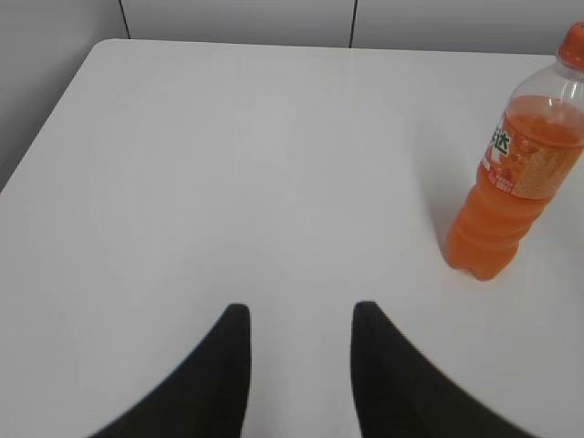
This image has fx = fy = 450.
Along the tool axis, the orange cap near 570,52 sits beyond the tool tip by 209 mm.
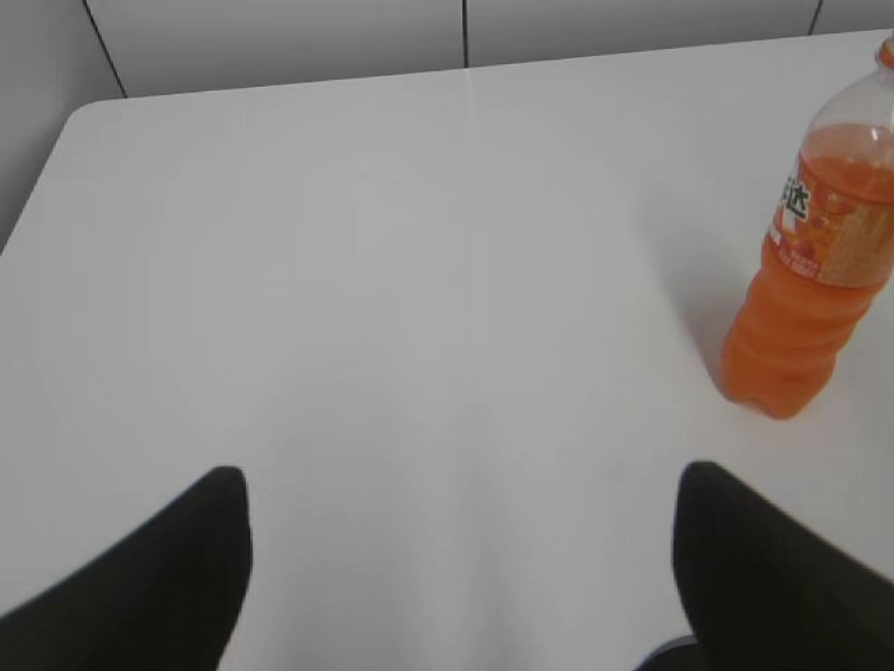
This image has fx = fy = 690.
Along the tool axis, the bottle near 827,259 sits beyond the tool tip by 219 mm.
